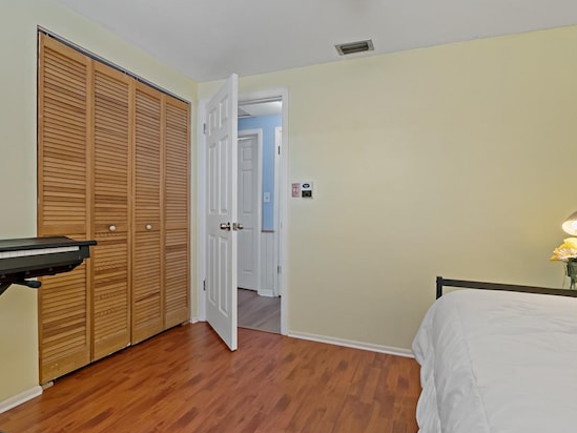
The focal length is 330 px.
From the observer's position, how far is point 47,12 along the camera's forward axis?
1.90 metres

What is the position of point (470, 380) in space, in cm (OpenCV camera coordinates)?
(45, 41, 79)

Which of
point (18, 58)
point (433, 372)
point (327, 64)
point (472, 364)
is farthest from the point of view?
point (327, 64)

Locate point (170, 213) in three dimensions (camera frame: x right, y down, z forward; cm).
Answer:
(-100, -2, 282)

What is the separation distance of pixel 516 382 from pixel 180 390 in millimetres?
1776

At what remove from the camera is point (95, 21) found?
6.97 ft

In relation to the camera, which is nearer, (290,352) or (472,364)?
(472,364)

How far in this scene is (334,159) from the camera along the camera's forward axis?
8.52 ft

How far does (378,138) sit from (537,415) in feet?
6.90

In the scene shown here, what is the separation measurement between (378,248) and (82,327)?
2.08 m

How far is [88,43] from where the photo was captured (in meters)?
2.11

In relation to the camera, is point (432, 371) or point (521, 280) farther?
point (521, 280)

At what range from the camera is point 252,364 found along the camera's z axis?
7.39 feet

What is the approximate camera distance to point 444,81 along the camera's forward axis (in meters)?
2.27

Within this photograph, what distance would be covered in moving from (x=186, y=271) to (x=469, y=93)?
8.84 ft

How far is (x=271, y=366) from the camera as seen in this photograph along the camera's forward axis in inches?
87.9

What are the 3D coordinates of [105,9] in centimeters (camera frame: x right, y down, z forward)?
(-110, -124, 199)

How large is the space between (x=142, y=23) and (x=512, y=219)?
2.74 meters

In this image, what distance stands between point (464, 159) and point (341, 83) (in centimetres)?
110

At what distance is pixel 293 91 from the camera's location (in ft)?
8.94

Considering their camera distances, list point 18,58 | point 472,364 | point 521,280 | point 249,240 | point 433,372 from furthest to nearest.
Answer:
point 249,240
point 521,280
point 18,58
point 433,372
point 472,364

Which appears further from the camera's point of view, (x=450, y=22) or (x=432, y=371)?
(x=450, y=22)

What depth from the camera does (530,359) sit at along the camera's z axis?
828 mm
